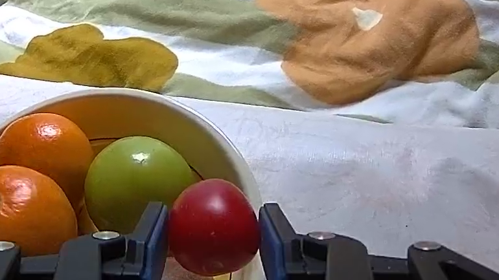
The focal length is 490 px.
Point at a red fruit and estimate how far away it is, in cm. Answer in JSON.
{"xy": [211, 232], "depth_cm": 13.1}
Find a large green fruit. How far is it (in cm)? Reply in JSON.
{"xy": [136, 171], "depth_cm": 22.2}
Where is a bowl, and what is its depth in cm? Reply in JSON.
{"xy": [107, 115], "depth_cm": 28.5}
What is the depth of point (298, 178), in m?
0.265
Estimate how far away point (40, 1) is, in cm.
75.4
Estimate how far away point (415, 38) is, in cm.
52.6
